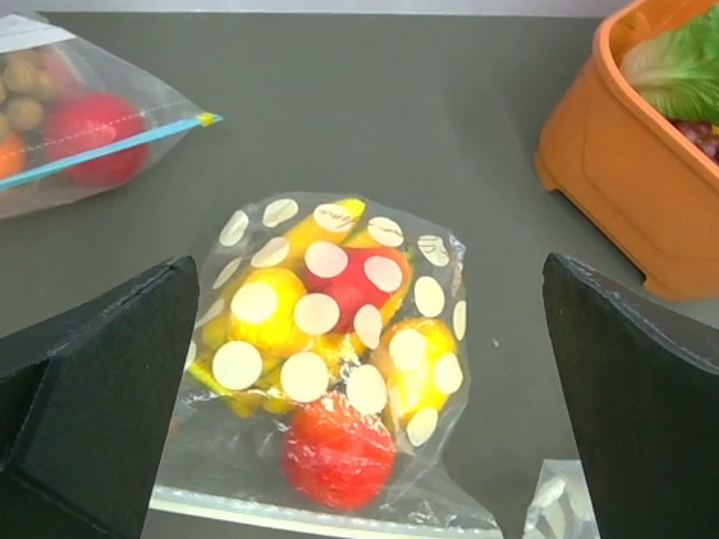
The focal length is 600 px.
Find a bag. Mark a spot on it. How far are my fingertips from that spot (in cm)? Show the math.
Where the fingertips would meet: pixel (368, 269), depth: about 14.9 cm
Bag: pixel (2, 116), depth: about 42.3 cm
Forward = object depth - fingertip depth = 42.3 - 14.9 = 27.4 cm
Right of the fingertips: about -26.1 cm
Down from the fingertips: about -7.4 cm
Total distance = sqrt(forward^2 + right^2 + down^2) = sqrt(27.4^2 + (-26.1)^2 + (-7.4)^2) = 38.6 cm
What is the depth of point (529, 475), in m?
0.470
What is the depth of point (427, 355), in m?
0.417
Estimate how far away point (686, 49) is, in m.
0.546
